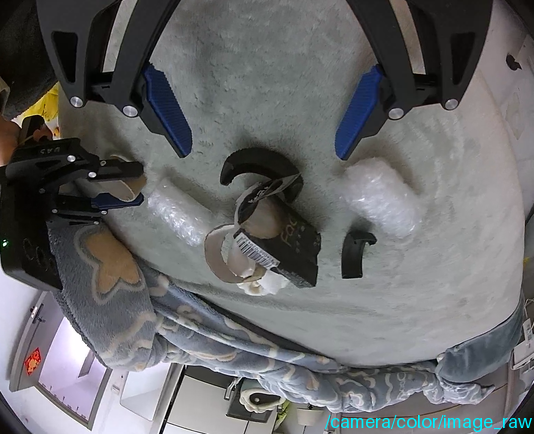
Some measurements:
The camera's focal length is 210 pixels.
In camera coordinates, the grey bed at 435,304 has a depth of 229 mm.
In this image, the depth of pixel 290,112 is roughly 116 mm.
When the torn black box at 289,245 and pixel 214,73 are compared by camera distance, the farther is the torn black box at 289,245.
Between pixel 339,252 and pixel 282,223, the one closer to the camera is pixel 282,223.
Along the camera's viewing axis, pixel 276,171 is 132 mm out.
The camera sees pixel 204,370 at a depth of 1546 mm.
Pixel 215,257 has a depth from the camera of 170 mm.
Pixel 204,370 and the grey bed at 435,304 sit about 2032 mm from each other.
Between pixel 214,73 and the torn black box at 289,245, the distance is 120 mm.
